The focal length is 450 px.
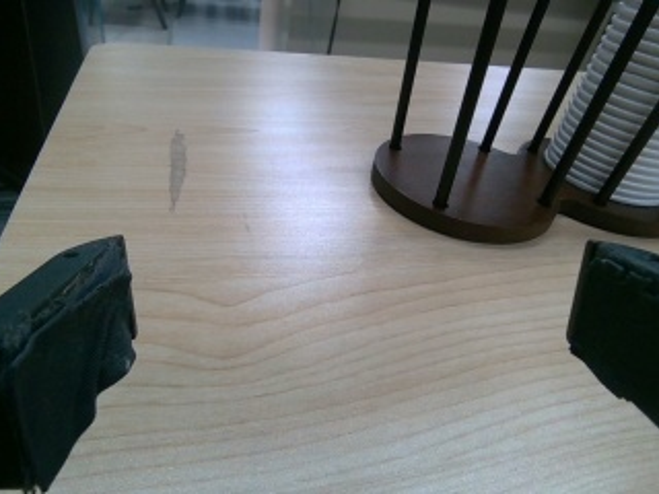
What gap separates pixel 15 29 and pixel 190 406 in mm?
1207

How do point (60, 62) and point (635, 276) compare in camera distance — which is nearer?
point (635, 276)

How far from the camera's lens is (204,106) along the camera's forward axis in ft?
1.068

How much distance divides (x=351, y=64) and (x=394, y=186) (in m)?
0.266

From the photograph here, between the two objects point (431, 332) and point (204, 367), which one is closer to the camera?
point (204, 367)

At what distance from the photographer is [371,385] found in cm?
15.6

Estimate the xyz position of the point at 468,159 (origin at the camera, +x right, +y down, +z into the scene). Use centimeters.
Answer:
(8.8, -5.5, 28.8)

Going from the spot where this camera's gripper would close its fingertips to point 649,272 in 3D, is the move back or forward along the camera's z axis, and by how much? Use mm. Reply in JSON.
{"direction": "back", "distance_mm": 35}

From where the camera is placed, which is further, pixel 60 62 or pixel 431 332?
pixel 60 62

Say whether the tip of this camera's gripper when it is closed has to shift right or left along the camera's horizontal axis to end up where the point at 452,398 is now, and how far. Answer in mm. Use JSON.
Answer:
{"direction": "right", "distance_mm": 39}

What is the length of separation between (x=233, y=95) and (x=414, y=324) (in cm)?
24.9

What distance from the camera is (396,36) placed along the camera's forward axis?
154.4cm

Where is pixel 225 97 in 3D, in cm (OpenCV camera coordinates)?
(-8.1, -11.6, 34.3)

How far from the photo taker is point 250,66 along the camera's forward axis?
0.412m

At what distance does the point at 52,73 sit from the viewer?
3.687 feet

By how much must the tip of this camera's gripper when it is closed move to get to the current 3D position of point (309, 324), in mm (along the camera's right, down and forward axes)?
(-11, 28, 62)

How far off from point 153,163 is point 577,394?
0.761ft

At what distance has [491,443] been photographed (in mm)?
145

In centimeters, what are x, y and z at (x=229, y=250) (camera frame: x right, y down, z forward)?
(-4.6, 0.1, 20.1)

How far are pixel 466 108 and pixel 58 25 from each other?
1280 millimetres

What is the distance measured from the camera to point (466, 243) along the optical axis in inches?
9.20

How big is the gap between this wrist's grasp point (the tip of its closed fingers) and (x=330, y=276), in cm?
8.6

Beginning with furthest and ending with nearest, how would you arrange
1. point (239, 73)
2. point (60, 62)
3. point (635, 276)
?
point (60, 62) > point (239, 73) > point (635, 276)

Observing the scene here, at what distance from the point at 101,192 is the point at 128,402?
12.6 centimetres

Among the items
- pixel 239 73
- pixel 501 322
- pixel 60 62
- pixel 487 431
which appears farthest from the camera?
pixel 60 62

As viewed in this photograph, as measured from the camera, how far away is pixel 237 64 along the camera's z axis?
16.15 inches

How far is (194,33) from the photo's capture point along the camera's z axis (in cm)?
277.9
